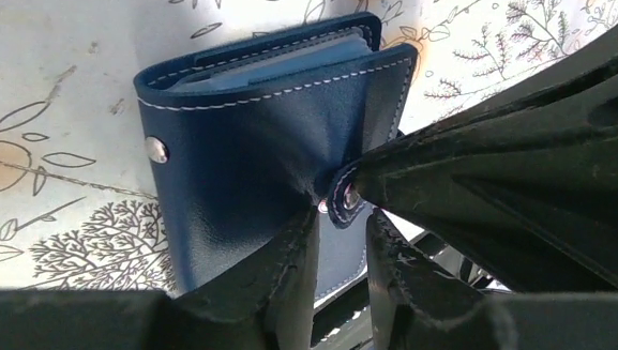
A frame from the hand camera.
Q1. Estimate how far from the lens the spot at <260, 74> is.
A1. I'd say 11.2 centimeters.

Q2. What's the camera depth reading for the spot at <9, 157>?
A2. Around 10.0 centimeters.

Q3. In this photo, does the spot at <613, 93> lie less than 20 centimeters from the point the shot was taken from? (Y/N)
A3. Y

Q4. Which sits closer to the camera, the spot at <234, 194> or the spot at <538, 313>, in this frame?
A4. The spot at <538, 313> is the nearer one.

